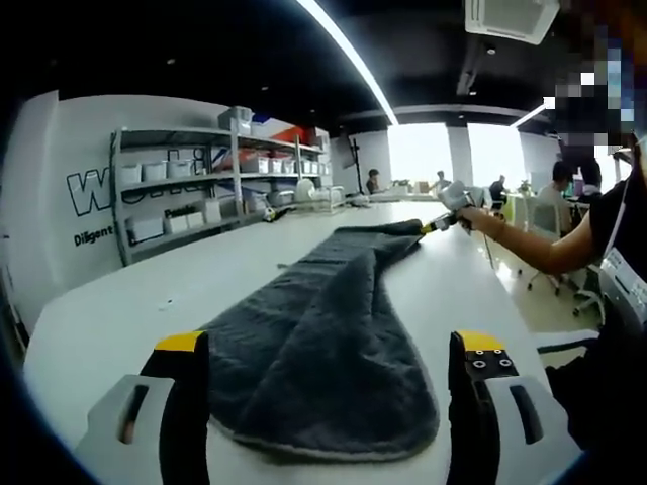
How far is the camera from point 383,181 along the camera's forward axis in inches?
245.82

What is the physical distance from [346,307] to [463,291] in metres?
0.201

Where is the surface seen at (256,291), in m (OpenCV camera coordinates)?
(-0.128, 0.090, 0.364)

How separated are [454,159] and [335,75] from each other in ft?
13.418

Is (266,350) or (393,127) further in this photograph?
(393,127)

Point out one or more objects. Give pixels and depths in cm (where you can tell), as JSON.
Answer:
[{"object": "dark grey towel", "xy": [313, 333], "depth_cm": 22.6}, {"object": "white table", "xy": [121, 313]}]

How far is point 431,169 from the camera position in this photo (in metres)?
5.438

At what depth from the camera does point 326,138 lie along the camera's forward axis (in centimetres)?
525.7

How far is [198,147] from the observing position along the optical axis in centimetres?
243.1

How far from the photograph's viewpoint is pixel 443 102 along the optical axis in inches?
153.88

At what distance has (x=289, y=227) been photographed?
1.057 meters

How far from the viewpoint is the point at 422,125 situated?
5.234 metres

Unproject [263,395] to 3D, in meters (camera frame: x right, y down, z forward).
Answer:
(-0.054, 0.131, 0.141)

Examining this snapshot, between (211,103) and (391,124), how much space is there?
5119 millimetres

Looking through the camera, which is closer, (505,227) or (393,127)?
(505,227)

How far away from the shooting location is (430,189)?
3656 mm

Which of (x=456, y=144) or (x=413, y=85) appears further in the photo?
(x=456, y=144)

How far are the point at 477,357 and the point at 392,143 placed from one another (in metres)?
6.823
